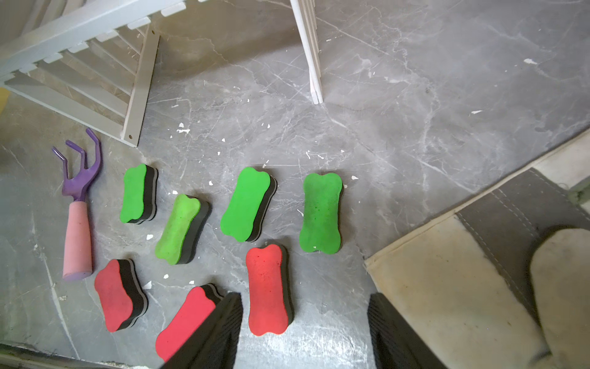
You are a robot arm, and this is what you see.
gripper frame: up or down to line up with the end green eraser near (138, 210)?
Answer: down
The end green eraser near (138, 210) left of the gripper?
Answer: yes
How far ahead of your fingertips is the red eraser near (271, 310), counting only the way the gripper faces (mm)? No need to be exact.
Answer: 57 millimeters
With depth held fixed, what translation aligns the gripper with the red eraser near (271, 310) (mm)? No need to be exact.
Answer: left 28 millimeters / down 88 millimeters
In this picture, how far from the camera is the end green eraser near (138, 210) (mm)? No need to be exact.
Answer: 259 millimeters
